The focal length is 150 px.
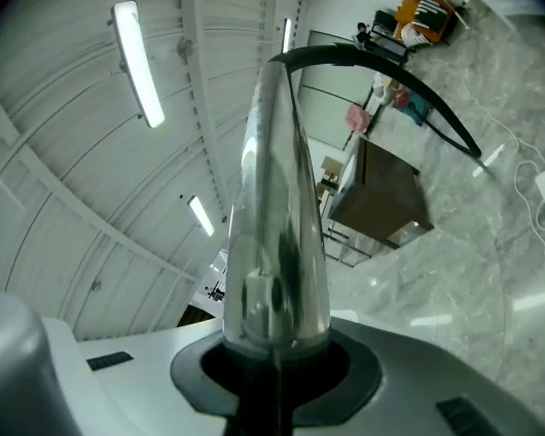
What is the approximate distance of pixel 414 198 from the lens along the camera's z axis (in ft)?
3.225

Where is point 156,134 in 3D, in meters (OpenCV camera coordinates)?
(-1.392, -1.044, 1.561)

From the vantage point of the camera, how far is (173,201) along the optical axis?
7.374 feet

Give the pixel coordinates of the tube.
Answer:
(276, 198)

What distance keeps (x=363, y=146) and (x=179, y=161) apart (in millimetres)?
2337

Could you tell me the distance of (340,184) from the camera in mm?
1374

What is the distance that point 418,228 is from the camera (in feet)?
3.312

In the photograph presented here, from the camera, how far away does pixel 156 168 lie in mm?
1760

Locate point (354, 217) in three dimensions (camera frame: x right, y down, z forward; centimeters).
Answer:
(66.0, -1.4, 117.7)

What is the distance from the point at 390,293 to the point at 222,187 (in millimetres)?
3241

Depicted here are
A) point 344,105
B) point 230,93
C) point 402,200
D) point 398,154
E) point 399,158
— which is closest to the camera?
point 402,200

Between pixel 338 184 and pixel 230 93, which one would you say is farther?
pixel 230 93

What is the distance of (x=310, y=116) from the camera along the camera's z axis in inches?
188.21

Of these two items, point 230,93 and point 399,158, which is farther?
point 230,93

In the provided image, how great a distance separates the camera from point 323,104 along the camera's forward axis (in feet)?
14.023

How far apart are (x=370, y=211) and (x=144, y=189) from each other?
246.6cm

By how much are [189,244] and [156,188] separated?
4.840 ft

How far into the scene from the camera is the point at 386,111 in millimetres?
3016
